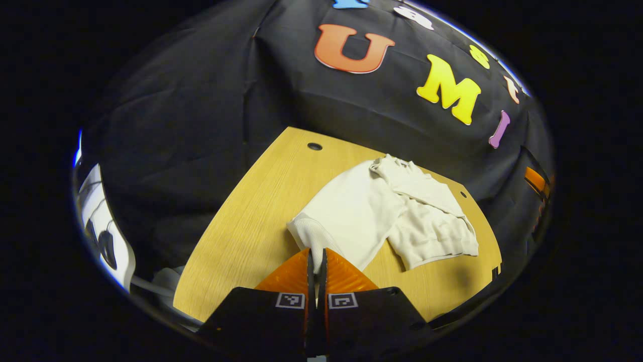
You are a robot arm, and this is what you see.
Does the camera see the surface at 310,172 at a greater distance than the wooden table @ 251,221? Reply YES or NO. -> YES
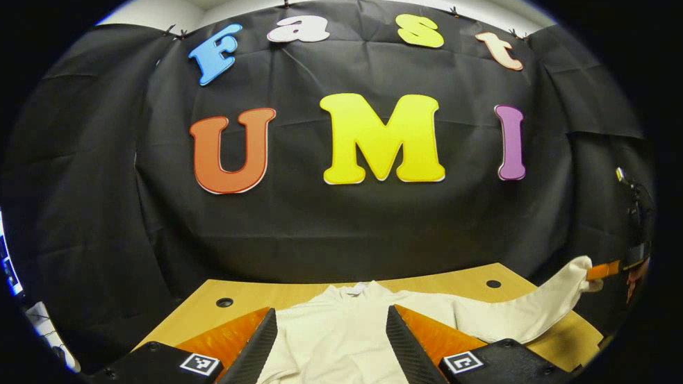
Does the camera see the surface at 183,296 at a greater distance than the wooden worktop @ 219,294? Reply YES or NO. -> YES
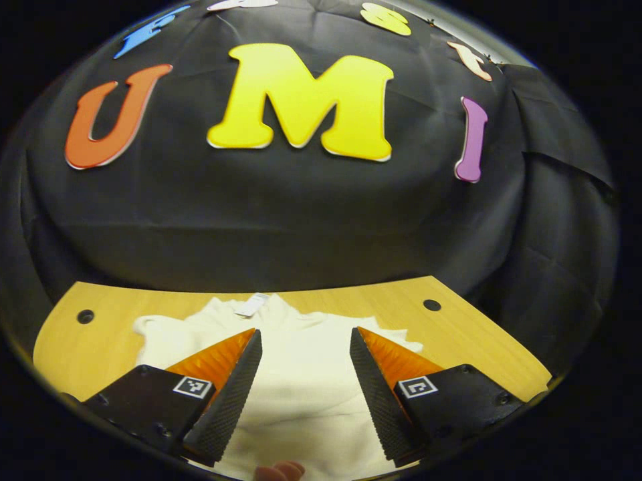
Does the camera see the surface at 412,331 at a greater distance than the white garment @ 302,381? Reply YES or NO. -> YES
